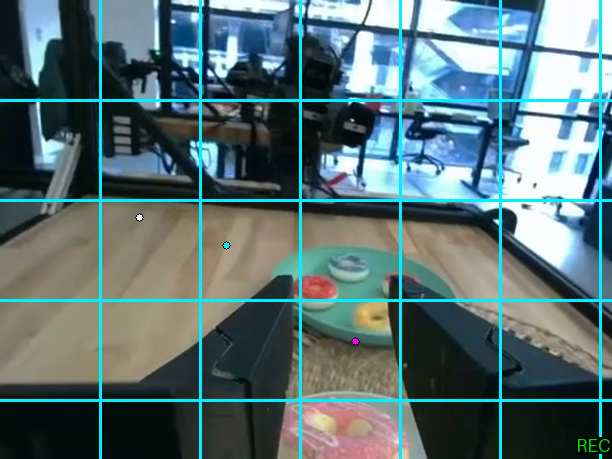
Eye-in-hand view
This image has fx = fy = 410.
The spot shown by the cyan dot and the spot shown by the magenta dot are 0.275 metres apart.
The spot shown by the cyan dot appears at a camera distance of 0.592 metres.
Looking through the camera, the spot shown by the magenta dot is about 0.382 metres away.
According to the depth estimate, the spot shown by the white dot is 0.660 metres from the camera.
